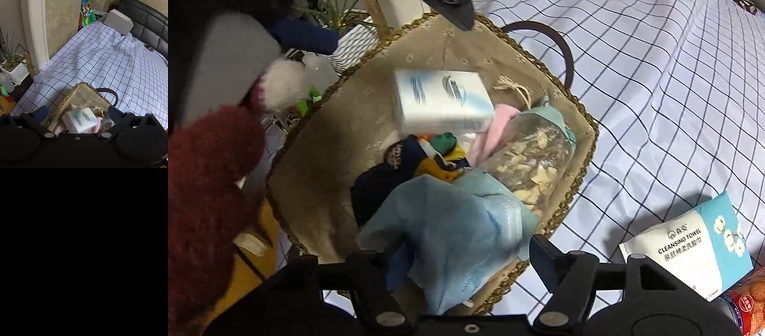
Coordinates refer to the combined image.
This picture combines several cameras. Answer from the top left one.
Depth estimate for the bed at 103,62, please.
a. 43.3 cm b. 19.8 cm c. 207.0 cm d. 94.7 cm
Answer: a. 43.3 cm
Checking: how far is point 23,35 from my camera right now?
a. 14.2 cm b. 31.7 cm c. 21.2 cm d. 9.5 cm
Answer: b. 31.7 cm
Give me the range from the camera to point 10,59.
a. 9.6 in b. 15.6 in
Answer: b. 15.6 in
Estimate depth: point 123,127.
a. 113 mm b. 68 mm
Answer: b. 68 mm
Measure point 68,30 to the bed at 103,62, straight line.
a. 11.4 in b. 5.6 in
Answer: a. 11.4 in
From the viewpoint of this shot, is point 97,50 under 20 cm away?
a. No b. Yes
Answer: a. No
